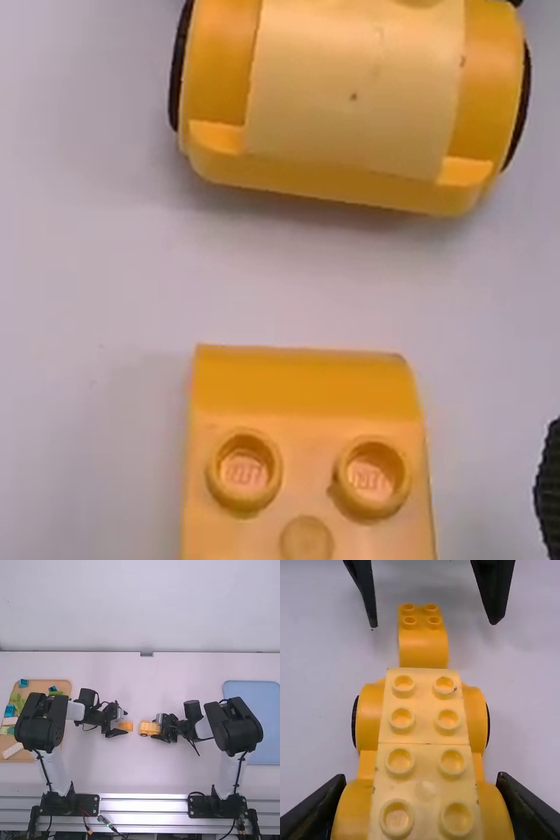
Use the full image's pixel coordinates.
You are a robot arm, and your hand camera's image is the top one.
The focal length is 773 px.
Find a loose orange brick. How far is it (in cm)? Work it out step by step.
Position in the image: (308, 493)
Edge pixels: (182, 497), (430, 497)
Size in the image = 430 - 182 = 248 px
Physical size ≈ 3.1 cm
Distance from the camera = focal length · physical size / size in the image = 773 · 3.1 / 248 = 9.7 cm
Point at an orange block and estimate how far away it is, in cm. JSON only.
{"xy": [308, 544], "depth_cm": 9.2}
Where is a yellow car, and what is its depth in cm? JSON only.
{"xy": [355, 78], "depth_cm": 12.1}
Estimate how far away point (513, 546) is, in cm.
11.4
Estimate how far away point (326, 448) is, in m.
0.099
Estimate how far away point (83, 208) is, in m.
0.146
